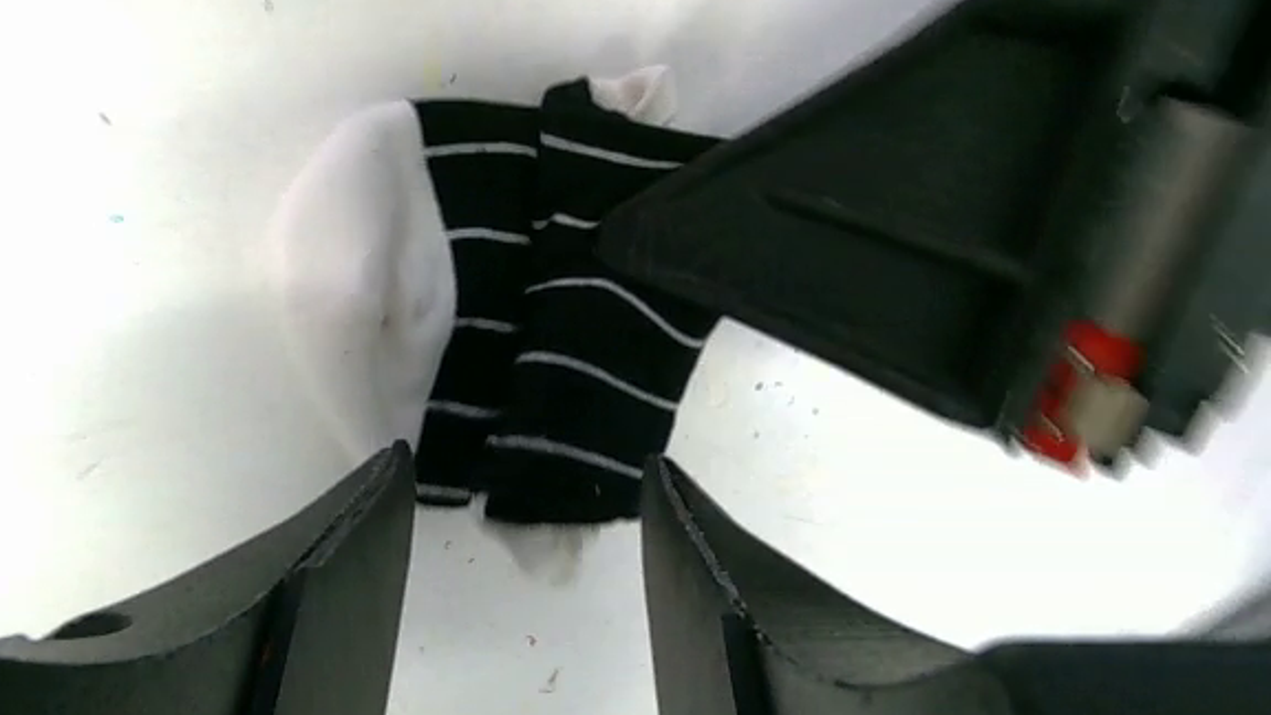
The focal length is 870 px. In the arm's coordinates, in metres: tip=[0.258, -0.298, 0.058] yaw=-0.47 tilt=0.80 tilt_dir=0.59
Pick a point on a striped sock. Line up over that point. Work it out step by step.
Striped sock: at (612, 347)
Spot straight below the gripper: (452, 417)
Error right in the image ≈ 0.030 m
Error up in the image ≈ 0.015 m
Image right, in the arm's axes = (cos(yaw), sin(yaw)) = (cos(-0.47), sin(-0.47)) = (0.892, -0.453)
Image up, in the arm's axes = (-sin(yaw), cos(yaw)) = (0.453, 0.892)
Move = error right × image right + error up × image up = 0.030 × (0.892, -0.453) + 0.015 × (0.453, 0.892) = (0.034, 0.000) m
New position = tip + move = (0.258, -0.298) + (0.034, 0.000) = (0.292, -0.298) m
Distance to move = √(0.034² + 0.000²) = 0.034 m
Lined up before moving (within 0.02 m)? 0.034 ≥ 0.02, so no
